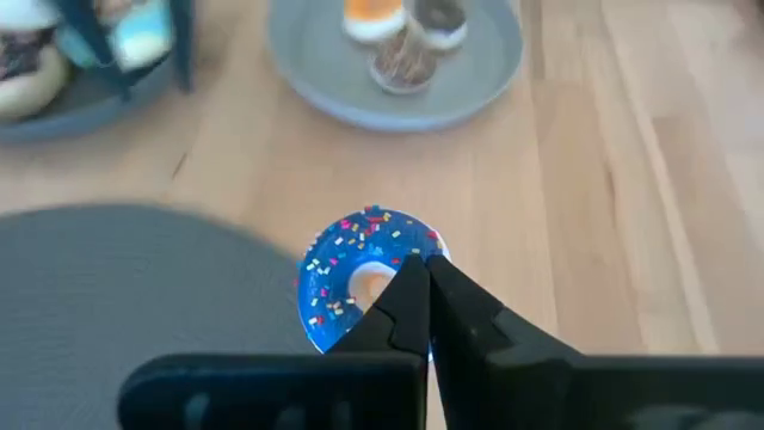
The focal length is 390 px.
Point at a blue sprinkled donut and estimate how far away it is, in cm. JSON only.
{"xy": [377, 234], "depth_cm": 11.7}
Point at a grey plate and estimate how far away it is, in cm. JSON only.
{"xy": [88, 106], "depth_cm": 24.0}
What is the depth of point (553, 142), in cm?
27.4
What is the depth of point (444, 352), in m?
0.077
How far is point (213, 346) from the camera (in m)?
0.193
